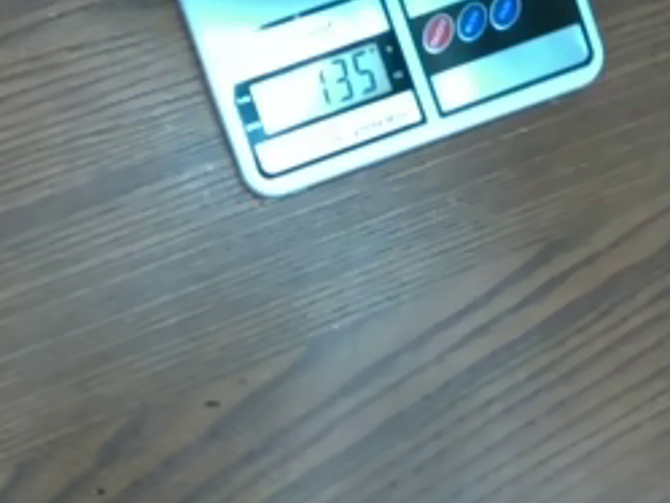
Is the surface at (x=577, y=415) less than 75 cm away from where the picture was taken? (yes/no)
yes

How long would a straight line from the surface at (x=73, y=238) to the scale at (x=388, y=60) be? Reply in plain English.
The surface at (x=73, y=238) and the scale at (x=388, y=60) are 14.0 cm apart.

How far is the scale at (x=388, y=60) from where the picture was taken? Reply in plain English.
The z-distance from the camera to the scale at (x=388, y=60) is 33.7 cm.

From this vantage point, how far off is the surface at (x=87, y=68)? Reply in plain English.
The surface at (x=87, y=68) sits 34.2 cm from the camera.

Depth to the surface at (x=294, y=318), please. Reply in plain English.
The distance from the camera to the surface at (x=294, y=318) comes out to 34.5 cm.

